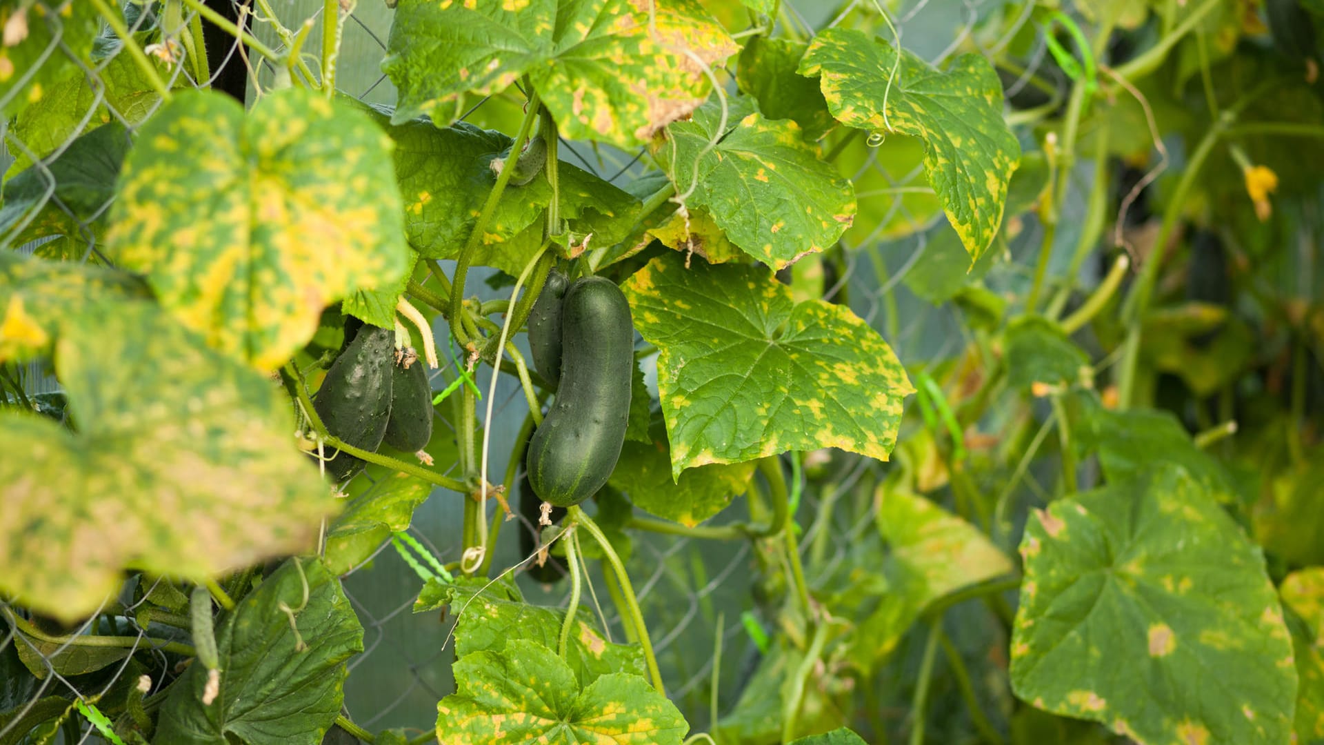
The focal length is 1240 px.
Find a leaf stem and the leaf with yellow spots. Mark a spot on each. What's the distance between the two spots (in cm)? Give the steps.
Leaf stem: at (482, 223), depth ≈ 62.1 cm
Leaf with yellow spots: at (258, 216), depth ≈ 47.1 cm
Offset across the image ≈ 6.5 cm
Depth offset = 62.1 - 47.1 = 15.0 cm
Total distance = sqrt(offset across the image^2 + depth offset^2) = sqrt(6.5^2 + 15.0^2) = 16.3 cm
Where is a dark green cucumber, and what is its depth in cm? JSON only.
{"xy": [587, 396], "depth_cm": 63.7}
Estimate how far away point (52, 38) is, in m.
0.522
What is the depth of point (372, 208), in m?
0.476
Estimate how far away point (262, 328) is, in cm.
46.7
